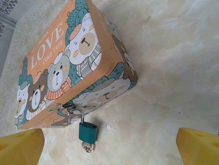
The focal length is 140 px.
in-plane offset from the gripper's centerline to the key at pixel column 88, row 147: left by 30 millimetres, then down by 90 millimetres
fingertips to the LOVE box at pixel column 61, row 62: left by 54 millimetres, then up by 29 millimetres, then forward by 78 millimetres
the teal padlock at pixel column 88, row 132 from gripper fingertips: 89 millimetres
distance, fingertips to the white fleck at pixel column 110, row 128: 85 millimetres
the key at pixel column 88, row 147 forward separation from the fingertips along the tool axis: 63 millimetres
